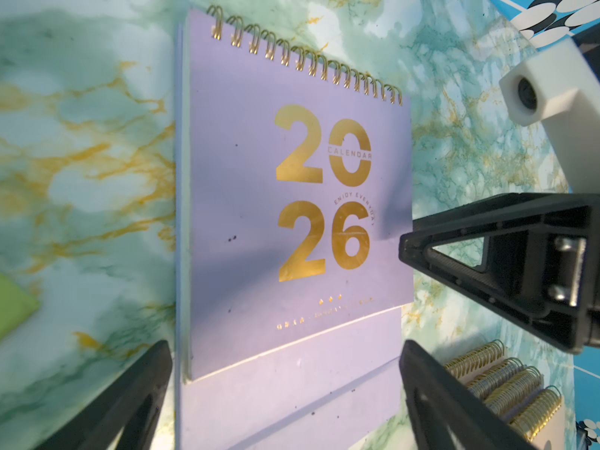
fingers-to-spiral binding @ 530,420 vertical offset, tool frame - 0.142 metres down
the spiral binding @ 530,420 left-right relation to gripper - right
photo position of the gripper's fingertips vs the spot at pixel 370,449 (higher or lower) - higher
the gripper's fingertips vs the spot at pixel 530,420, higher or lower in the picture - higher
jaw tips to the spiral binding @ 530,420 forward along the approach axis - 0.045 metres
